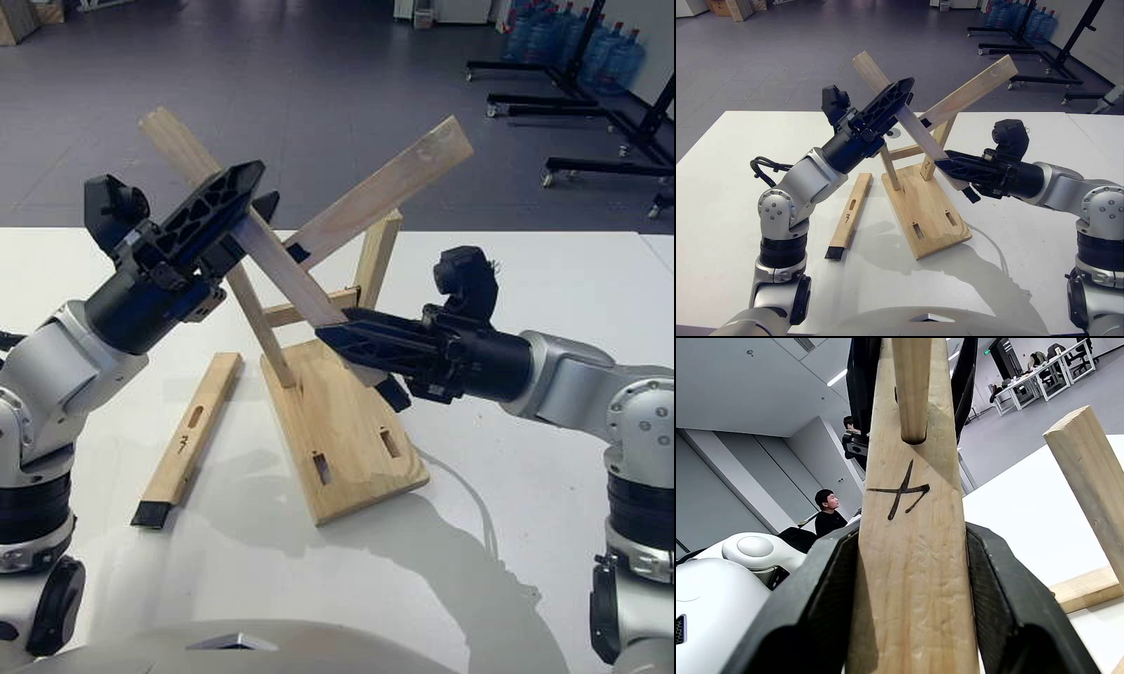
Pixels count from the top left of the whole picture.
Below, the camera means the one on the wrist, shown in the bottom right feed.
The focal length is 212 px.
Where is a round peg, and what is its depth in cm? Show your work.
Location: (911, 388)
Opposite edges: (896, 391), (928, 391)
Apparent size = 928 − 896 = 32 px
Real size ≈ 1.2 cm
Distance from the camera = focal length × real size / apparent size = 212 × 1.2 / 32 = 7.9 cm
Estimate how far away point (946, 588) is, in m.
0.07
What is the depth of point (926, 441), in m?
0.10
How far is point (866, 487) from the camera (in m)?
0.09
